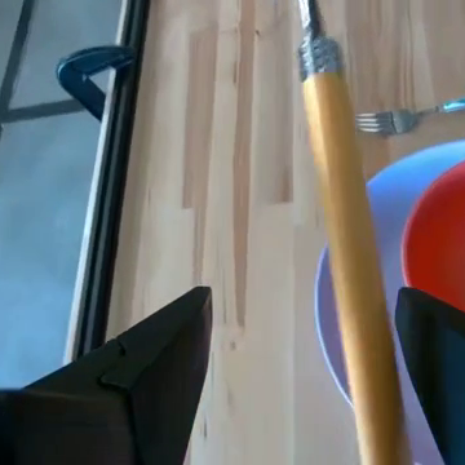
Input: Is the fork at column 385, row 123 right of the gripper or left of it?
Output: Right.
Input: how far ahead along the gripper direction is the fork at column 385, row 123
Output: 31.2 centimeters.
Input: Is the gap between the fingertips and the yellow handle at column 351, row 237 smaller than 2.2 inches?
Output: Yep.
